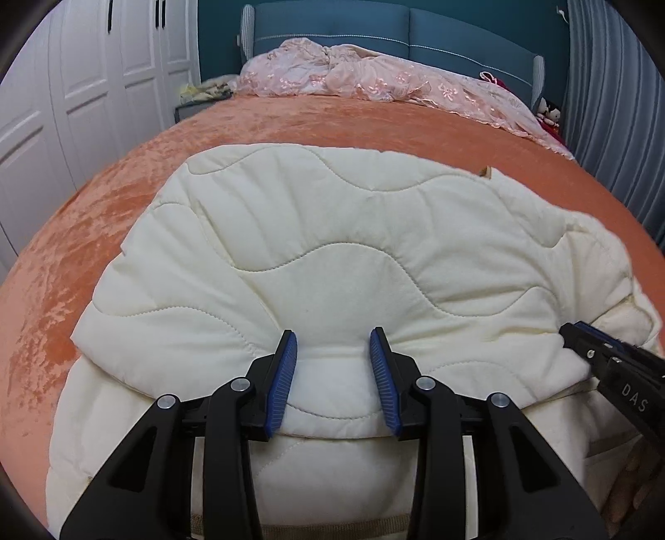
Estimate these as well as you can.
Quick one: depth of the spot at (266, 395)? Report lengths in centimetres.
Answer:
7.1 centimetres.
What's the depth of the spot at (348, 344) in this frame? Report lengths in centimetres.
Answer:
11.6 centimetres.
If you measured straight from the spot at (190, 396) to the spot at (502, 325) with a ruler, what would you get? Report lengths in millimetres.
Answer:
159 millimetres.
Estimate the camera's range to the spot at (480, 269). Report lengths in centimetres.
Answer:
12.7 centimetres.
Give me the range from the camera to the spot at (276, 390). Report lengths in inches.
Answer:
3.0 inches.
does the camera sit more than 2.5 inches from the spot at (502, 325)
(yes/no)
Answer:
Yes.
